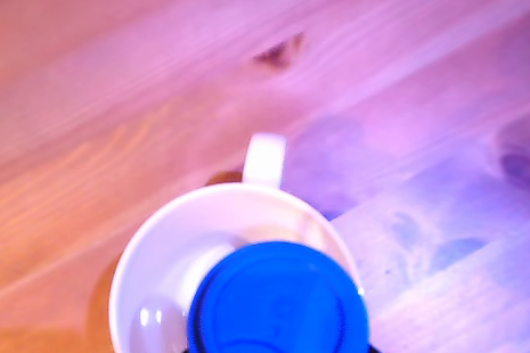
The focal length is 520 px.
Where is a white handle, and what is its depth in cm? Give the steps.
Pixel: (263, 158)
Endpoints: (247, 156), (282, 162)
Size in the image = √((282 − 247)² + (162 − 156)²) = 36 px
Real size ≈ 1.4 cm
Distance from the camera = focal length × real size ÷ size in the image = 520 × 1.4 ÷ 36 = 20.2 cm
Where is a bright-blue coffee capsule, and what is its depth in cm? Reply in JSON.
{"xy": [277, 329], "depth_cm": 9.3}
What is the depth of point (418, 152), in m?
0.257
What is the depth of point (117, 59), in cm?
26.6
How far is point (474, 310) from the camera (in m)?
0.244
